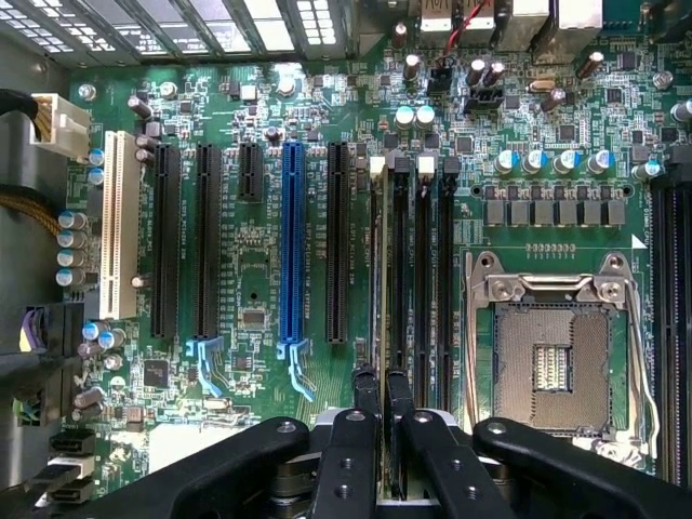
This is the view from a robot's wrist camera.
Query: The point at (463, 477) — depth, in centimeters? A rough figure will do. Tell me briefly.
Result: Estimated at 8 centimeters.
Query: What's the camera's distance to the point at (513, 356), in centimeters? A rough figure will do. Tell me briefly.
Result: That's 19 centimeters.
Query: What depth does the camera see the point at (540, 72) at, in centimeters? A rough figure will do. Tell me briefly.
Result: 19 centimeters, roughly.
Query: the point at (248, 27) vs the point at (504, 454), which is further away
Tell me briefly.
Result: The point at (248, 27) is further away.
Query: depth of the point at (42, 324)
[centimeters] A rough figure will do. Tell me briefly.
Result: About 18 centimeters.
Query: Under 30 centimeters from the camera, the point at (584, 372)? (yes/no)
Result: Yes.
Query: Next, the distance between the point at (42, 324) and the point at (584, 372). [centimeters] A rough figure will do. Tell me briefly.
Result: Just about 24 centimeters.
